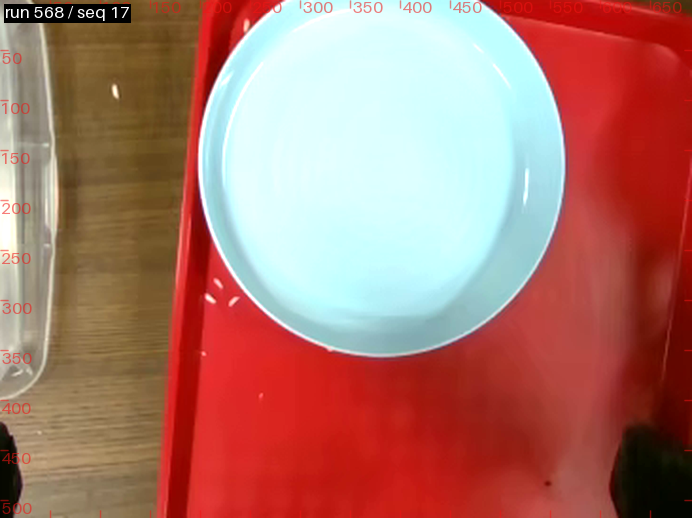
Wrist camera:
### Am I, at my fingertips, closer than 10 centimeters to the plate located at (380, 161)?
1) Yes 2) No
2) No

